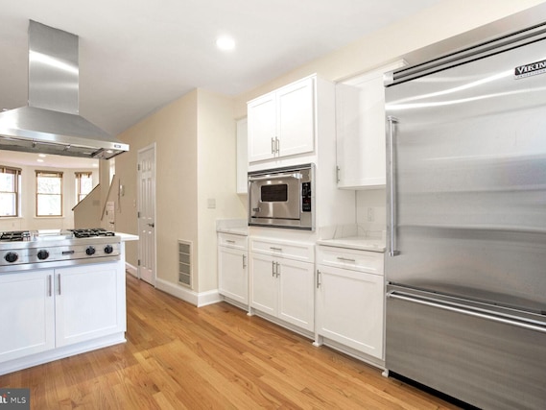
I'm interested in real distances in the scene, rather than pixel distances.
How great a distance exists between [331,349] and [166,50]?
307 centimetres

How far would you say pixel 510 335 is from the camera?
1.61 meters

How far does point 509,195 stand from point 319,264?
1423 millimetres

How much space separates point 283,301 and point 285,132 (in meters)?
1.62

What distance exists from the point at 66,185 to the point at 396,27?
1234 centimetres

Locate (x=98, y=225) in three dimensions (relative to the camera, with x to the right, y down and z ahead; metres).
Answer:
(-4.57, 0.53, 8.08)

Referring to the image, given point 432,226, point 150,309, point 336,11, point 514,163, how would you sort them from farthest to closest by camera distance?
point 150,309
point 336,11
point 432,226
point 514,163

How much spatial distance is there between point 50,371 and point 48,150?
73.0 inches

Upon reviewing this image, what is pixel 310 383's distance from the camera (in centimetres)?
210

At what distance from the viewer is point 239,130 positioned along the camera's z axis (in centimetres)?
414

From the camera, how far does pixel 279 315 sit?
299 cm

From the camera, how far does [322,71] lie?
3019 millimetres

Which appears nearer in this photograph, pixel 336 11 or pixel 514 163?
pixel 514 163

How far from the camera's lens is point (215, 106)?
398cm

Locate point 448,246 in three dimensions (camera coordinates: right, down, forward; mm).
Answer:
(1035, 243, 1835)

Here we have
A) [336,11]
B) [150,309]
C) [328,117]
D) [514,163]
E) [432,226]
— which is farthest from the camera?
[150,309]

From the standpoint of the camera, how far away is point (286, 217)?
2946 millimetres

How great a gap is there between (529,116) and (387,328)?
1.50 m

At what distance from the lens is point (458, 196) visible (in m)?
1.80

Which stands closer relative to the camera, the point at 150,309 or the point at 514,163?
the point at 514,163

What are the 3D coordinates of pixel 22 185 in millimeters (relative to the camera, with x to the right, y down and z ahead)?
(-8430, -646, 10373)

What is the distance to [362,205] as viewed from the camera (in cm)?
296

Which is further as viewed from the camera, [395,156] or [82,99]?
[82,99]
